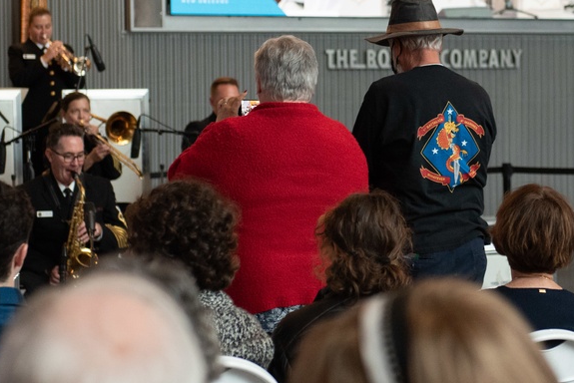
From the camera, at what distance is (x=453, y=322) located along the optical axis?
1.88 m

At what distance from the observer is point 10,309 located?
505 centimetres

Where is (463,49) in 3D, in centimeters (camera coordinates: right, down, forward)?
(156, -126, 2097)

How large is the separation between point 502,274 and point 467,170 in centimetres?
448

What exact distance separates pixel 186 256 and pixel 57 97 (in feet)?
37.3

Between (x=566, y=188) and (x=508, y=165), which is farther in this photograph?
(x=566, y=188)

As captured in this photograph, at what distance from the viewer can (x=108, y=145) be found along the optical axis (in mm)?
14402

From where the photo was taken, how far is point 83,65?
16387 millimetres

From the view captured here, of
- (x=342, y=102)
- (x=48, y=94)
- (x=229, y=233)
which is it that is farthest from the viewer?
(x=342, y=102)

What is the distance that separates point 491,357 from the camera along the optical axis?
1829 mm

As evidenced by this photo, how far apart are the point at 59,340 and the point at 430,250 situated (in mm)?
5987

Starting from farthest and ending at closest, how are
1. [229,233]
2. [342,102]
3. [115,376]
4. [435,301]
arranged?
1. [342,102]
2. [229,233]
3. [435,301]
4. [115,376]

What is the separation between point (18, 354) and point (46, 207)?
1016 centimetres

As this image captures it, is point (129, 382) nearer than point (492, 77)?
Yes

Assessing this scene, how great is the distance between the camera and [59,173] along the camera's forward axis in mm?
11755

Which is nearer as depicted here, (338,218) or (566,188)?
(338,218)

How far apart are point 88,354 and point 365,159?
600cm

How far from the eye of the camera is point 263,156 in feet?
23.1

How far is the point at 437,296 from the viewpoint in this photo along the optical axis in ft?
6.43

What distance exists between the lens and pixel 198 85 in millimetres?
19691

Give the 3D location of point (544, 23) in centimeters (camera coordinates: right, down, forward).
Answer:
(229, -149, 2108)

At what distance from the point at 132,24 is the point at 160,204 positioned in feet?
44.4

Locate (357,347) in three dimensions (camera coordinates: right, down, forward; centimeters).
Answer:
(6, 13, 195)
